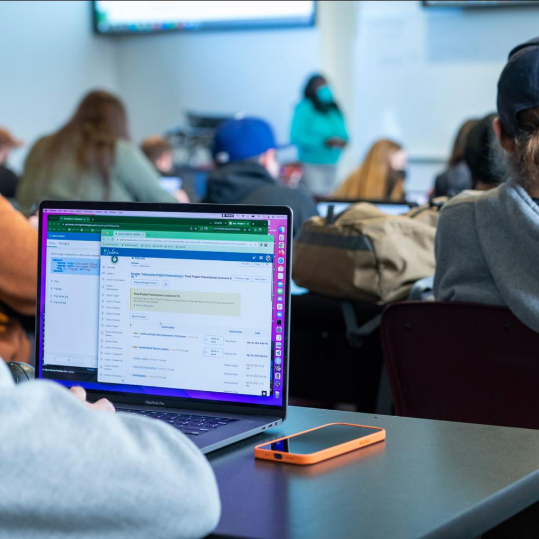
### Does the laptop seen at <168, 312> measure wider than 0.26 metres across? True or false?
true

### Can you tell how far the smartphone seen at <319, 443> is from the camera? (Unit: m) Tell me briefly.
Somewhere near 1.54 metres.

### Please report the distance between the lens and the laptop seen at <168, 312>. (Unit: m) Tell me briefly.
Around 1.66 metres.

